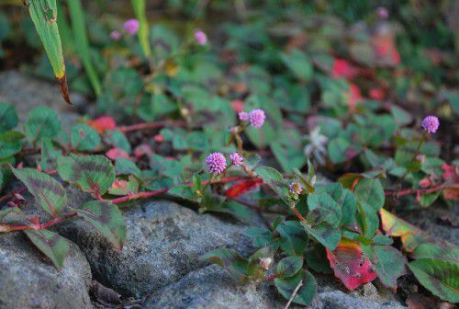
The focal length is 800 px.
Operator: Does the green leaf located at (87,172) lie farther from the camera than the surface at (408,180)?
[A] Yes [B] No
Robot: B
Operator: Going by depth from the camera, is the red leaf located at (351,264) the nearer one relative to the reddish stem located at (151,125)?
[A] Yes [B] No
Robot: A
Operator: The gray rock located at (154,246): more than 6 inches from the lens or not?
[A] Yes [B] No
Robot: A
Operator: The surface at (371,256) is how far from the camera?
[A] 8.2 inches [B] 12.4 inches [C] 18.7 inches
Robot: B
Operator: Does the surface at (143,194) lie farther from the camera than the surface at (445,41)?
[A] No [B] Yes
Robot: A
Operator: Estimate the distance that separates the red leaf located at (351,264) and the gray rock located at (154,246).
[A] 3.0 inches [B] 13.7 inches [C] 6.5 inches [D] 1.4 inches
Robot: A
